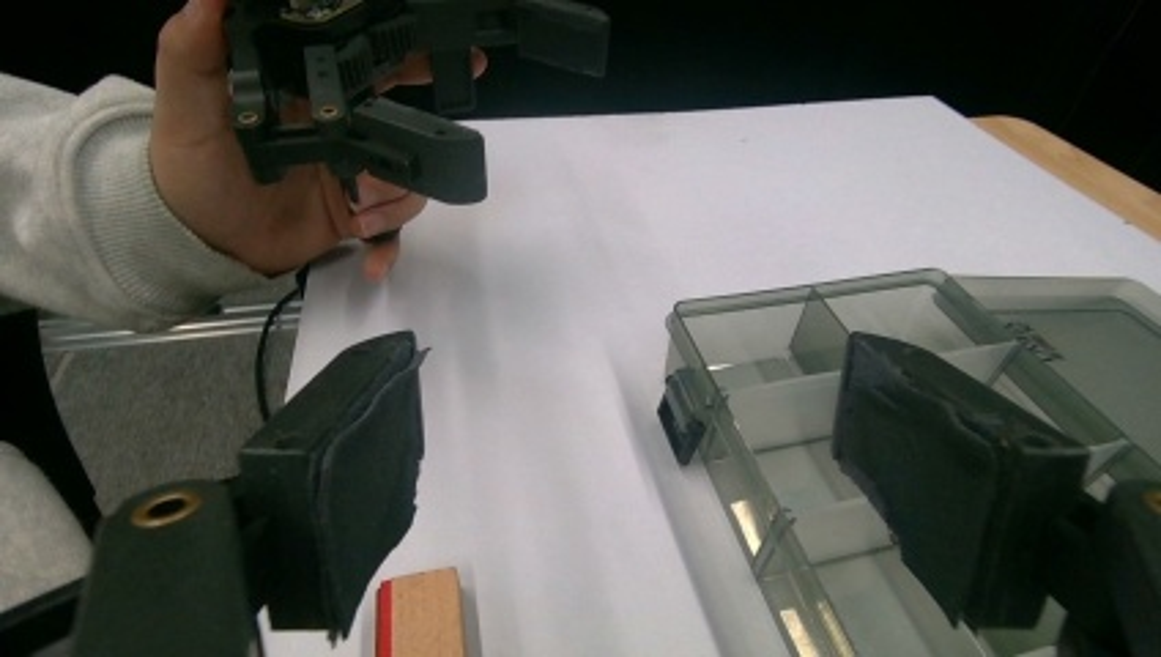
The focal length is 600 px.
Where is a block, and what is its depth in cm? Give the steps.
Location: (423, 617)
Opposite edges: (376, 611), (464, 611)
Apparent size = 464 - 376 = 88 px
Actual size ~ 2.6 cm
Depth = focal length * actual size / apparent size = 600 * 2.6 / 88 = 17.7 cm
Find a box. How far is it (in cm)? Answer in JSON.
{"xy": [765, 357], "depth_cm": 27.3}
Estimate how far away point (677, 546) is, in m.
0.210
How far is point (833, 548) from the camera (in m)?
0.198
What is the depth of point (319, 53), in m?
0.198
